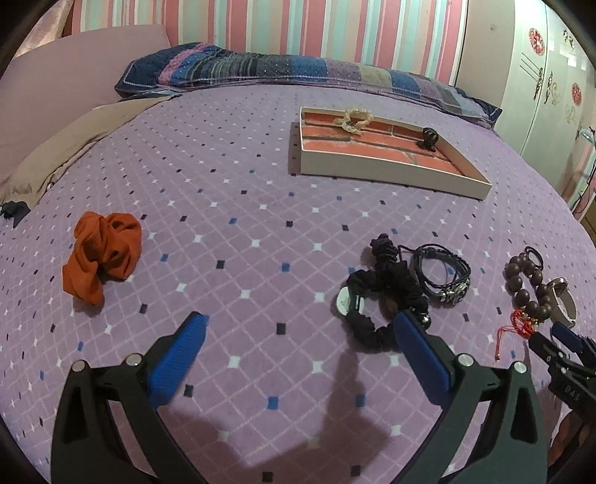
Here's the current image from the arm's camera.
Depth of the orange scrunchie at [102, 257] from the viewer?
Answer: 0.133 meters
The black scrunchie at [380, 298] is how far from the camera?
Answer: 0.167 meters
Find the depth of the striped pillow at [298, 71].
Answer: 0.830 meters
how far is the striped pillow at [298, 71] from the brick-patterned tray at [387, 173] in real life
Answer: 0.892 meters
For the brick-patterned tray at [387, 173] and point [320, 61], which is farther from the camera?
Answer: point [320, 61]
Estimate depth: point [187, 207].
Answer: 0.226 meters
